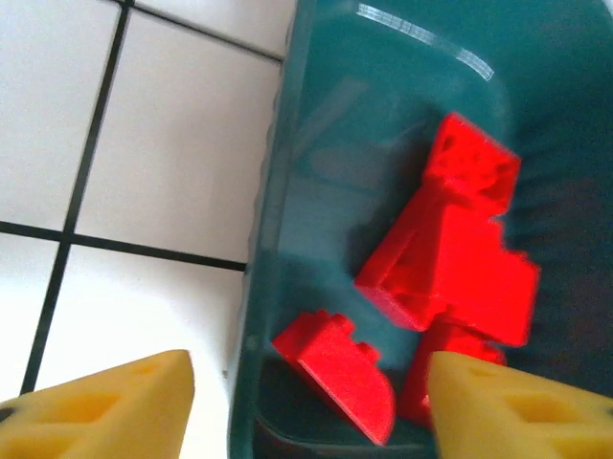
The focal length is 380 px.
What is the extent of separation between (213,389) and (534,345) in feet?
0.486

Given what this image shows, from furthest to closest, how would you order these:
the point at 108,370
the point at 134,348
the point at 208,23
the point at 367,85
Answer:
the point at 367,85, the point at 208,23, the point at 134,348, the point at 108,370

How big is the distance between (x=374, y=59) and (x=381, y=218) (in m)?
0.084

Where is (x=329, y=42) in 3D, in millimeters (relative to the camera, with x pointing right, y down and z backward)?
(12, -94, -187)

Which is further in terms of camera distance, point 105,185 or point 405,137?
point 405,137

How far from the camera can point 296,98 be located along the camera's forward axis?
0.108 metres

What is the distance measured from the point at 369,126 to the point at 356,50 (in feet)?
0.134

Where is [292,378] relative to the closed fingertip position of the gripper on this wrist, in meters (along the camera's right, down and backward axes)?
(-0.007, 0.028, -0.067)

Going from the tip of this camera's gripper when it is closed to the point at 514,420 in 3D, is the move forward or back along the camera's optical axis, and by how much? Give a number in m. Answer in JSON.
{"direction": "back", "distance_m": 0.033}

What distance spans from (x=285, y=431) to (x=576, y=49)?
0.224 m

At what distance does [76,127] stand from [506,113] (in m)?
0.218

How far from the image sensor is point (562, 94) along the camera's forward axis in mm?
190

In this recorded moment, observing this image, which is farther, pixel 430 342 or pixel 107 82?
pixel 430 342

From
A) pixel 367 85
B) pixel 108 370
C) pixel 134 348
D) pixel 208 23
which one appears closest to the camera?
pixel 108 370

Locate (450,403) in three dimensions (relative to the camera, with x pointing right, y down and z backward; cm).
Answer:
(3.1, 3.6, -8.0)

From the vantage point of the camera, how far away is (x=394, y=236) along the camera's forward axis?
17.2 cm

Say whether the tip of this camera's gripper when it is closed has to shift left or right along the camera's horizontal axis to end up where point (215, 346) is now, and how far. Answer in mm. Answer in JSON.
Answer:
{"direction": "left", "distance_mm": 38}

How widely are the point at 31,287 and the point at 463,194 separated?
182 mm

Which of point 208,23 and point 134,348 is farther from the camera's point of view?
point 208,23

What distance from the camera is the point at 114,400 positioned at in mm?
70

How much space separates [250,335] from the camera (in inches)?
3.70

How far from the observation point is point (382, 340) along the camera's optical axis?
7.04 inches

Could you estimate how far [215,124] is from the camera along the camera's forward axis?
16.5cm

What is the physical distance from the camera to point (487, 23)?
202mm

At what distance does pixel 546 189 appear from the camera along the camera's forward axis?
0.194m

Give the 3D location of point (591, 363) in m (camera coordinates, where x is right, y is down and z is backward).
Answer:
(0.120, 0.055, -0.157)

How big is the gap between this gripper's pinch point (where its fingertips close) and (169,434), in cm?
3.4
